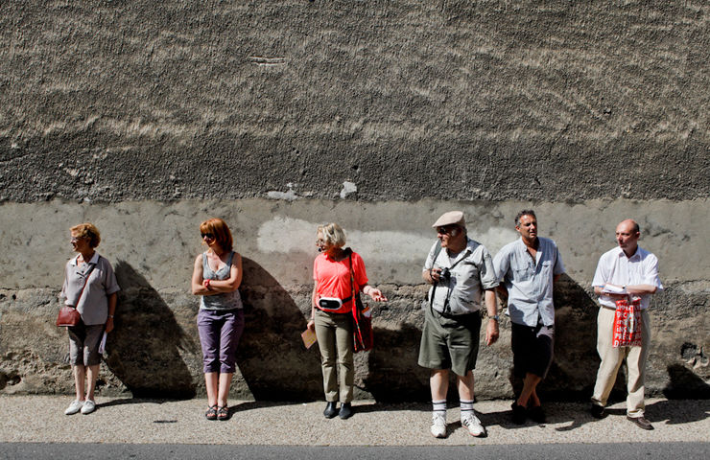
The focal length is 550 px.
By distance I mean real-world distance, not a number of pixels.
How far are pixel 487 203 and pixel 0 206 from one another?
4.21 metres

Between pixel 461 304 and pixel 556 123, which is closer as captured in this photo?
pixel 461 304

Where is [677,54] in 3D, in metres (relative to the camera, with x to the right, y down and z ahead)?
(2.68, -1.46, 4.55)

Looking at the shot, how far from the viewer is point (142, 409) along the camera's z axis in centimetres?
446

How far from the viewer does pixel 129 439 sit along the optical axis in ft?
12.7

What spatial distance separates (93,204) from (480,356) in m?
3.56

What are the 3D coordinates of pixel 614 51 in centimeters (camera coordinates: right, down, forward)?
(216, -149, 456)

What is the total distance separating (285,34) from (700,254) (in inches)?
155

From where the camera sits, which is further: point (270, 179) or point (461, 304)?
point (270, 179)

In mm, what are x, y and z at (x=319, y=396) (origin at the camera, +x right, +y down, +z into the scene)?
(-311, 1440, 4742)

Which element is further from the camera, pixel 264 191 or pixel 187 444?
pixel 264 191

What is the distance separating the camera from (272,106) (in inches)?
183

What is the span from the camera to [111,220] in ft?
15.5

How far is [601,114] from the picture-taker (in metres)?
4.56

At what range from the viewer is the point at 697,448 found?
144 inches

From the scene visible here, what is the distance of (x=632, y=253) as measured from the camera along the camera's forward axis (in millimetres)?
4141

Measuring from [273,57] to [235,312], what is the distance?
2161mm

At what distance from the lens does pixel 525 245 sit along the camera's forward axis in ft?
13.8

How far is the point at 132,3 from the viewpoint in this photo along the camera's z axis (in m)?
4.68

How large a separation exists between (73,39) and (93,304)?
2265 mm

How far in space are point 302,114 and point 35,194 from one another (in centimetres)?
243
